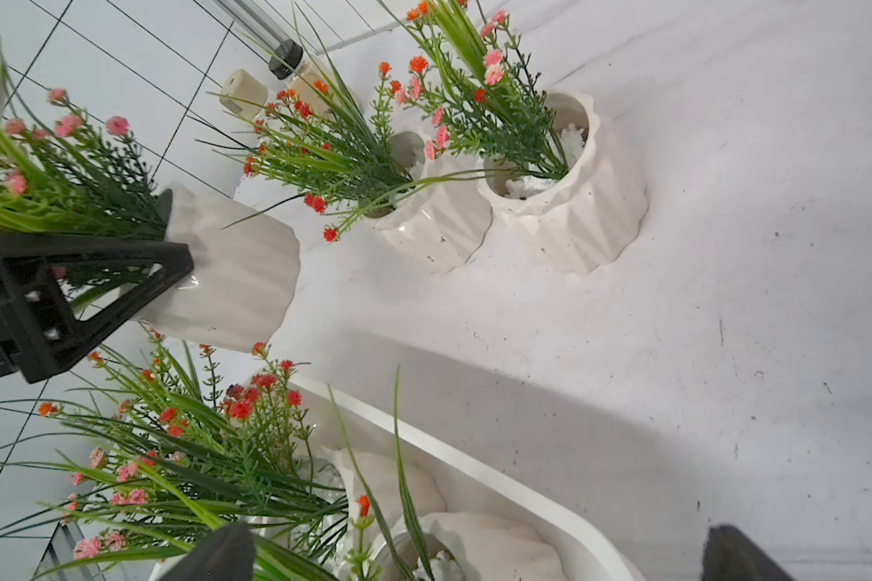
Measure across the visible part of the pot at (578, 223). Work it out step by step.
Actual size ≈ 8.0 cm
Edge pixels: (520, 237), (620, 138)
Size in the image = √((620 - 520)² + (237 - 138)²) = 141 px
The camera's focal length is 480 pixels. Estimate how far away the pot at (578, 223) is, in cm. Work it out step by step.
Depth = focal length · actual size / size in the image = 480 · 8.0 / 141 = 27.2 cm
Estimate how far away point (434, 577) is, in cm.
22.9
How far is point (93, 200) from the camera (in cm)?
24.3
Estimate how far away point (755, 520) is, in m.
0.23
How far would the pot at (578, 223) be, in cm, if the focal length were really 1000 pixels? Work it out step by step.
Depth = focal length · actual size / size in the image = 1000 · 8.0 / 141 = 56.7 cm
